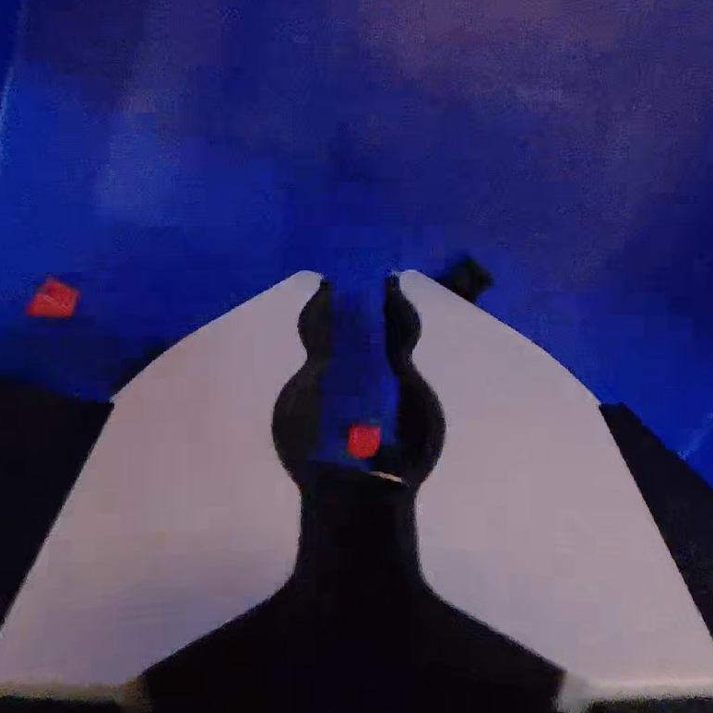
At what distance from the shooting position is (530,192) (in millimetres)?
159

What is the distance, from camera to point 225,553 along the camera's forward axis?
76mm

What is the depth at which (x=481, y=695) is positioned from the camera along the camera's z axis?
0.07 m

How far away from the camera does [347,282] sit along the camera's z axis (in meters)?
0.17

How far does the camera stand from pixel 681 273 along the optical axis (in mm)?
173

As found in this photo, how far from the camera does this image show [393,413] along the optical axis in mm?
187

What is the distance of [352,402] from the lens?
0.605ft

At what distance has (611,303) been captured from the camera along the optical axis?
17.6 centimetres

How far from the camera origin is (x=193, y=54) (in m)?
0.14
